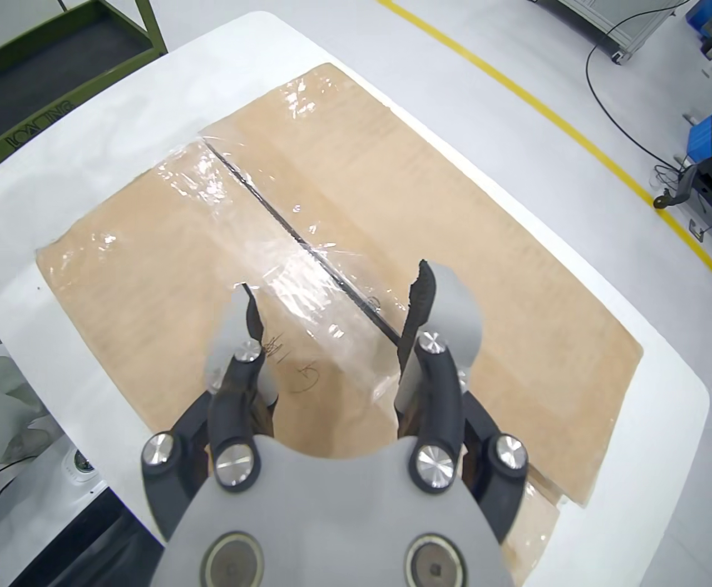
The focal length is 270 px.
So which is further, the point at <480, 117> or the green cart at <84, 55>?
The point at <480, 117>.
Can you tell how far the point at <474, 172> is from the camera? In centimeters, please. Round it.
39 centimeters.
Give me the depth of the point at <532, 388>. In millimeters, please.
147 millimeters.
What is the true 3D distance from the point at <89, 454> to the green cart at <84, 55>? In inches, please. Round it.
34 inches.
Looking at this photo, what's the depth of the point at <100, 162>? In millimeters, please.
322 millimeters.
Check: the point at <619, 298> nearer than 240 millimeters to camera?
No.
